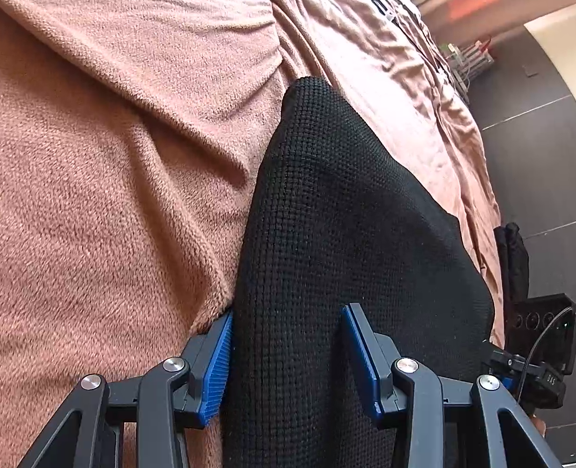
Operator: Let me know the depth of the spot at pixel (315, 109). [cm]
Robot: 13.9 centimeters
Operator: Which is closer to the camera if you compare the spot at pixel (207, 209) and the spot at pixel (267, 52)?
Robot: the spot at pixel (207, 209)
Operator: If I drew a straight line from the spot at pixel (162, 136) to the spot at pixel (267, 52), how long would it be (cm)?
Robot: 11.8 centimeters
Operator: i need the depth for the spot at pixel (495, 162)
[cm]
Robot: 132.7 centimeters
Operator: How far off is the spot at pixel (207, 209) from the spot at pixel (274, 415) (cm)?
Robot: 8.2 centimeters
